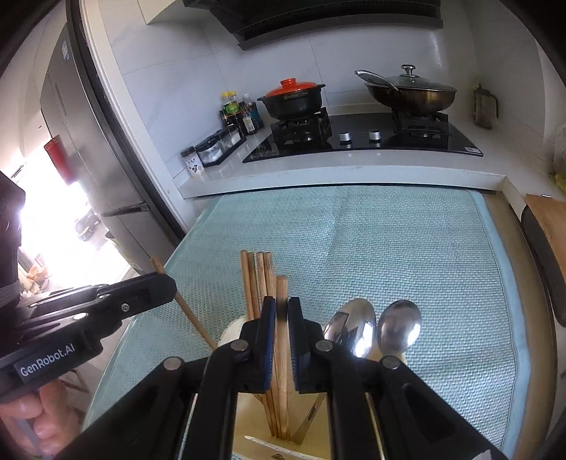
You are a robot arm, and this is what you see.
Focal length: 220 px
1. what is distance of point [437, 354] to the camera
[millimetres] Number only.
204
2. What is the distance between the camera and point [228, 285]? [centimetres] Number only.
40.5
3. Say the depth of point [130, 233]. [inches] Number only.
42.6
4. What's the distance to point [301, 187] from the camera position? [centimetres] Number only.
55.9
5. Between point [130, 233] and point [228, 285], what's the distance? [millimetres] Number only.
1054
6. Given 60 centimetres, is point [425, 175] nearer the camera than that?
Yes.
